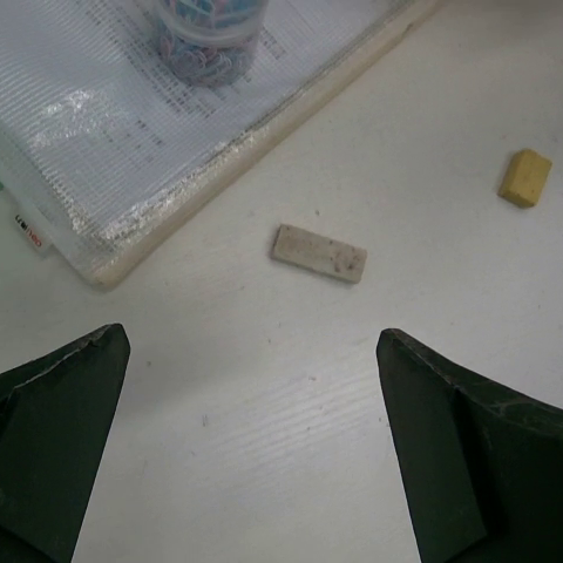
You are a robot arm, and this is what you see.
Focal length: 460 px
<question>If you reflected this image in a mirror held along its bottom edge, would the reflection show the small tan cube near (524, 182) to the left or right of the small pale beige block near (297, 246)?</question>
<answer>Right.</answer>
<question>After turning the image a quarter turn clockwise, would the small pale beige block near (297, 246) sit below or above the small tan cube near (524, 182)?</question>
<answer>Above.</answer>
